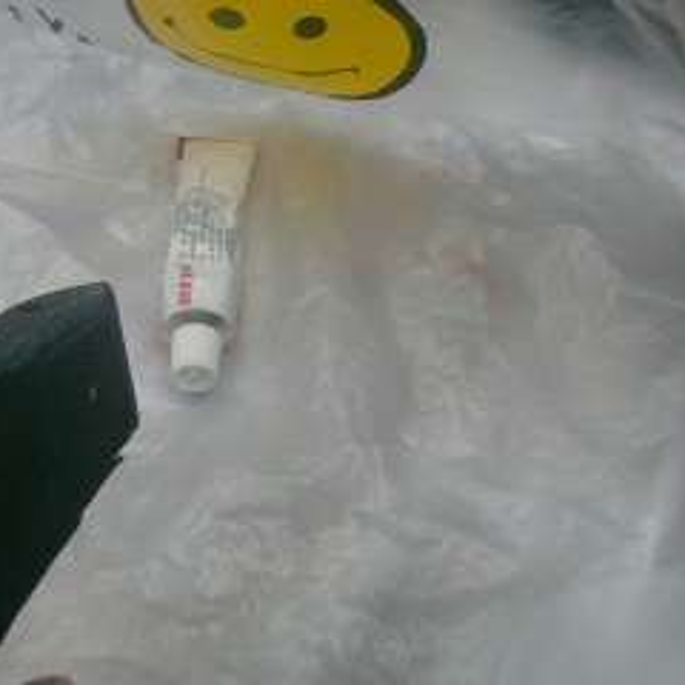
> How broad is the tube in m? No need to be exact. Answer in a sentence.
I'd estimate 0.02 m.
